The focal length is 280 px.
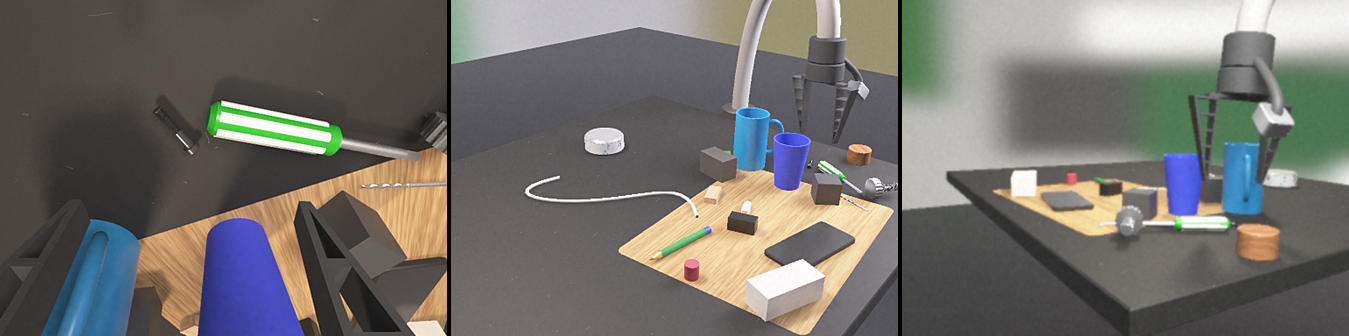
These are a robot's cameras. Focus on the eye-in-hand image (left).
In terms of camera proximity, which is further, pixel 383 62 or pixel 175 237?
pixel 175 237

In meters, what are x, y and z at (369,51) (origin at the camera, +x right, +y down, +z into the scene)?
(0.074, -0.059, 0.145)

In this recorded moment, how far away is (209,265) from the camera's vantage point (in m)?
0.193

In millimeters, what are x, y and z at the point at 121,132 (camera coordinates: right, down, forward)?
(-58, -20, 163)

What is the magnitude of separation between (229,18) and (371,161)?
131mm

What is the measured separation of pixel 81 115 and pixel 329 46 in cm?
13.4

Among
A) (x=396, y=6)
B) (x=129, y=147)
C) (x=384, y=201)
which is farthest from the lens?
(x=384, y=201)

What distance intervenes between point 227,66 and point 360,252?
13.9 centimetres

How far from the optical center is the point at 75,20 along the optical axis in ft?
0.414

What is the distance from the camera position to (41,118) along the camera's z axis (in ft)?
0.505

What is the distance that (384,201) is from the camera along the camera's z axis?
217mm

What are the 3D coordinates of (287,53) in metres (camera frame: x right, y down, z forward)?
(0.032, -0.057, 0.142)

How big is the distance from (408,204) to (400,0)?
0.500 feet

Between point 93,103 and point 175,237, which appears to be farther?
point 175,237

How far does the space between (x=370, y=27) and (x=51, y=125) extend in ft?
0.565

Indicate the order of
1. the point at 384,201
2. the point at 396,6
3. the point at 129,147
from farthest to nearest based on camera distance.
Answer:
the point at 384,201 > the point at 129,147 > the point at 396,6

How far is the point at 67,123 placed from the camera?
0.514 ft

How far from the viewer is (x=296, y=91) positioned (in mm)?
155

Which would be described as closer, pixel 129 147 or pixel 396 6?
pixel 396 6

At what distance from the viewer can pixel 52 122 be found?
156mm

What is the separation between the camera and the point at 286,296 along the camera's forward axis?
17.3cm

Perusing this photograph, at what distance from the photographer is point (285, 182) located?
0.647ft

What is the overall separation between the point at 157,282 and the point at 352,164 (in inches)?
7.77
